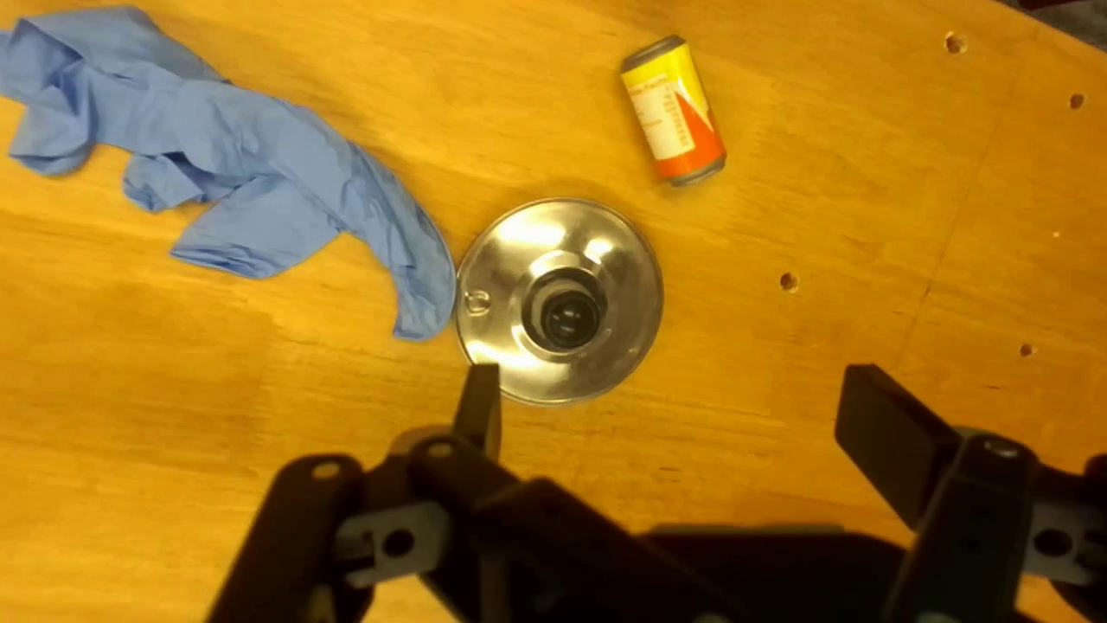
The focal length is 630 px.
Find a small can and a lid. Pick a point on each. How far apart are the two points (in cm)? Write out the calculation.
Small can: at (662, 83), depth ~ 24.6 cm
Lid: at (559, 273), depth ~ 26.6 cm
Offset across the image ~ 8.3 cm
Depth offset = 26.6 - 24.6 = 2.0 cm
Straight-line distance = sqrt(offset across the image**2 + depth offset**2) = sqrt(8.3**2 + 2.0**2) = 8.5 cm
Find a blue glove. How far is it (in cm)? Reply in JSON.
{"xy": [232, 148], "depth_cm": 22.8}
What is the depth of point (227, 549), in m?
0.28
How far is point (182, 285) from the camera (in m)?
0.25
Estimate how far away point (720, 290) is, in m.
0.30
